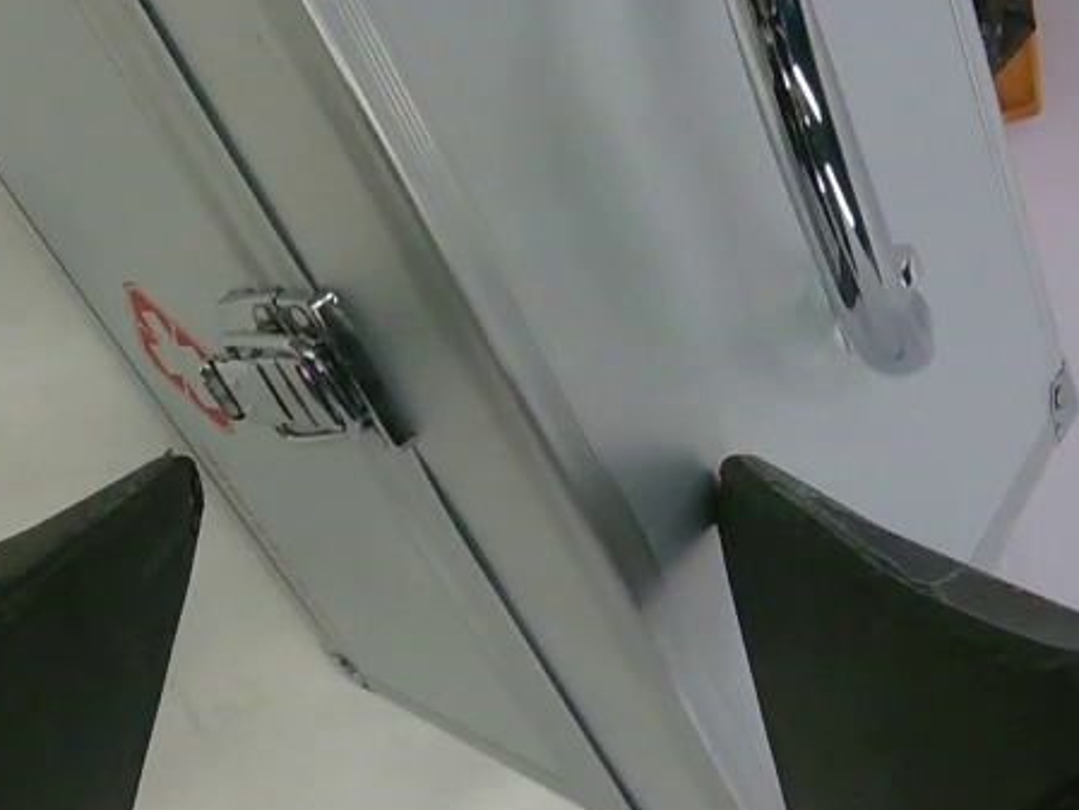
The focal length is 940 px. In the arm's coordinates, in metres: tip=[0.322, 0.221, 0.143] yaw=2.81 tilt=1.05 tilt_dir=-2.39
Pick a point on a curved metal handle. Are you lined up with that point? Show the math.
Curved metal handle: pixel (866, 275)
Going straight down, the gripper lands at: (457, 474)
Error right in the image ≈ 0.043 m
Error up in the image ≈ 0.031 m
Image right, in the arm's axes = (cos(yaw), sin(yaw)) = (cos(2.81), sin(2.81)) = (-0.946, 0.326)
Image up, in the arm's axes = (-sin(yaw), cos(yaw)) = (-0.326, -0.946)
Move = error right * image right + error up * image up = 0.043 * (-0.946, 0.326) + 0.031 * (-0.326, -0.946) = (-0.051, -0.015) m
Target = tip + move = (0.322, 0.221) + (-0.051, -0.015) = (0.271, 0.206) m
Length of the move = sqrt((-0.051)^2 + (-0.015)^2) = 0.053 m
Lined up (within 0.02 m)? 0.053 >= 0.02, so no
